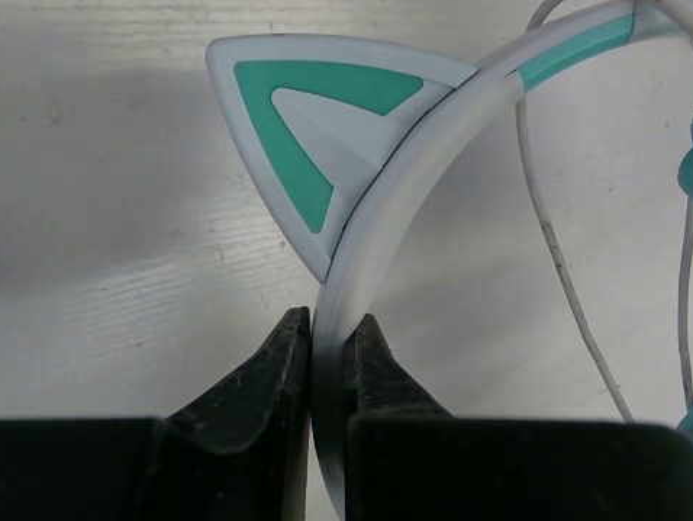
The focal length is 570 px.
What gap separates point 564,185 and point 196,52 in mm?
182

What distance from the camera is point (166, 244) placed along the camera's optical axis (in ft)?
0.662

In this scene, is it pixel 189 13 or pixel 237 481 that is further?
pixel 189 13

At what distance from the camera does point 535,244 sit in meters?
0.279

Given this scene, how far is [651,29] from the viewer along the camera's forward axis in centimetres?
10.6

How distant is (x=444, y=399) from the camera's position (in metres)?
0.285

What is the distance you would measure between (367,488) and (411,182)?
0.088 meters

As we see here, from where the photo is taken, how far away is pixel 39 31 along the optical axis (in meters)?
0.167

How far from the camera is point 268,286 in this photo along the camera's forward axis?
224mm

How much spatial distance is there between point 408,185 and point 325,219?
0.019m

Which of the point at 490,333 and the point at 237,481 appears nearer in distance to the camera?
the point at 237,481

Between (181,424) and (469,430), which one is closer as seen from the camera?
(469,430)

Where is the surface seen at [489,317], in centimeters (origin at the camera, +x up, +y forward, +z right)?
(-2.8, 28.0, 7.1)

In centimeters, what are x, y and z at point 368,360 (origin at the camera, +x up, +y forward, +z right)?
(-1.8, 10.4, 0.4)

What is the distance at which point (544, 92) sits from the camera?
0.832ft

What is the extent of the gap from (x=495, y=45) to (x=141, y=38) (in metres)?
0.140

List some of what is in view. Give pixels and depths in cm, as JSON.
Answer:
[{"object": "cat ear", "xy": [315, 125], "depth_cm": 11.5}]

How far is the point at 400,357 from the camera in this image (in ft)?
0.867
